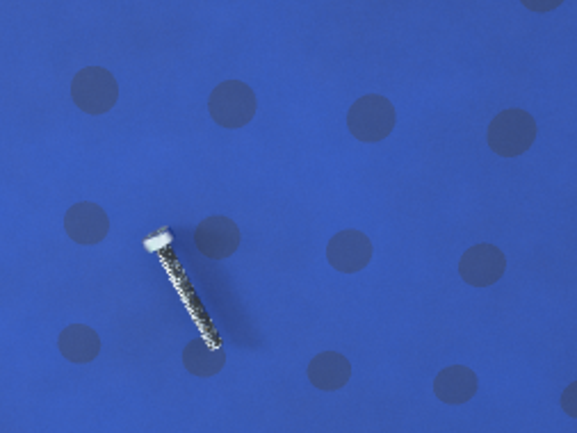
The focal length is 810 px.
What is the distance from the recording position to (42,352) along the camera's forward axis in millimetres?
189

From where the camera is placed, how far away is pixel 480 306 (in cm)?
19.4

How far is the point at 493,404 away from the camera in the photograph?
20.1 centimetres

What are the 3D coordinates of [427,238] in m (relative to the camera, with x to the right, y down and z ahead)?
(0.031, 0.005, 0.189)

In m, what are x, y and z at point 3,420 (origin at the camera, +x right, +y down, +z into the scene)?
(-0.071, 0.051, 0.193)

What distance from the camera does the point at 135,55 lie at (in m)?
0.174

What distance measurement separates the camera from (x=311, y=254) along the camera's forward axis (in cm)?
18.8

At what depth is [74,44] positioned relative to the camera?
0.564 feet

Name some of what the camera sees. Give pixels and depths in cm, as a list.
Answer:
- bolt (181, 283): 18.2 cm

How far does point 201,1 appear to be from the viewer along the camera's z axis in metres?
0.172

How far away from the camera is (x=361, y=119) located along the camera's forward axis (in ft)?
0.593
